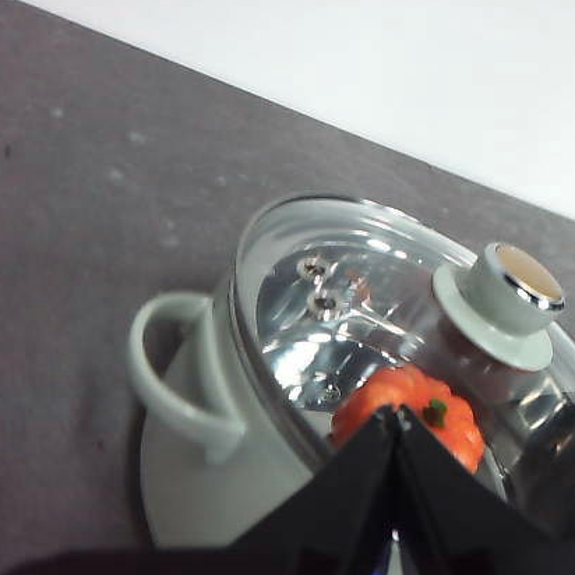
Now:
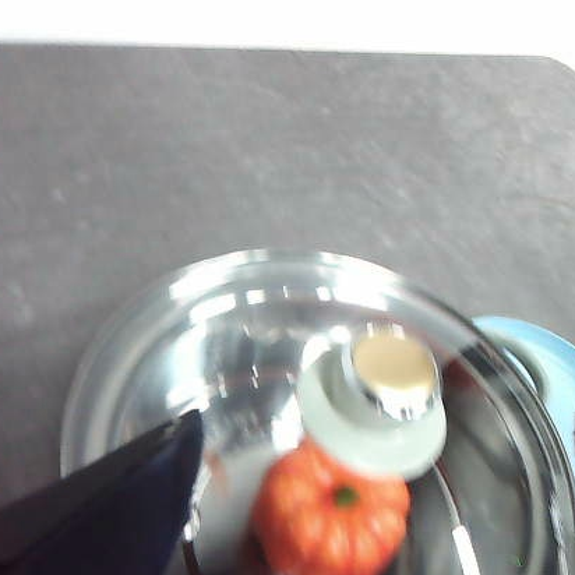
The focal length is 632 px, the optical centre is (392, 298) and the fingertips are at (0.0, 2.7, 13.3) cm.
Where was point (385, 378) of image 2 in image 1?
[520, 276]
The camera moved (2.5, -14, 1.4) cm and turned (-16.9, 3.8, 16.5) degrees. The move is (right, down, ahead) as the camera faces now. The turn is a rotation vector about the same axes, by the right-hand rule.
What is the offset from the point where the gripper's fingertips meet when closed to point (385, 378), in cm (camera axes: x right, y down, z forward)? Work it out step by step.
Same point in image 1: (520, 276)
Lens distortion: small
Corrected for the turn = (520, 276) rotated by (16.9, -3.8, -16.5) degrees = (444, 53)
Shift in y = 53 − 378 = -325 px
Pixels from centre = 53 − 298 = -245 px
Depth = (focal length × move down − pixels from centre × move ahead) ÷ shift = (632 × (-14) − (-245) × 1.4) ÷ (-325) = (-8848 − (-343)) ÷ (-325) = -8505 ÷ (-325) = 26.2 cm
Right of the camera = (x − centre x) × depth ÷ focal length = (385 − 392) × 26.2 ÷ 632 = -0.3 cm
Down from the camera = (y − centre y) × depth ÷ focal length = (378 − 298) × 26.2 ÷ 632 = 3.3 cm
Offset = (right, down, depth) − fingertips = (-0.3, 3.3, 26.2) − (0.0, 2.7, 13.3) = (-0.3, 0.6, 12.9) cm
Between the fingers? no
